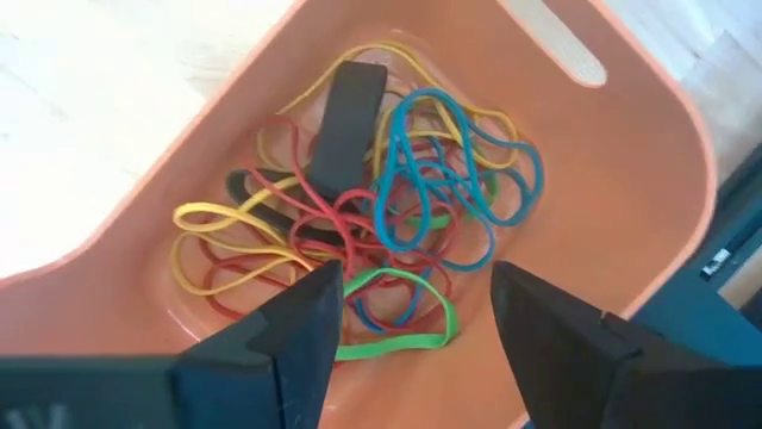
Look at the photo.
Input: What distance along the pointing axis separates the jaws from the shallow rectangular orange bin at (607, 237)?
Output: It's 3.1 cm.
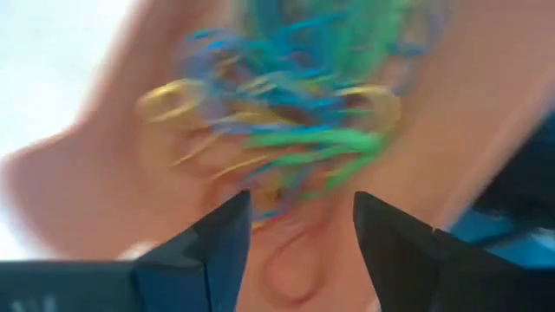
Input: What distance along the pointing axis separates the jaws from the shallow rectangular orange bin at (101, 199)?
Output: It's 1.9 cm.
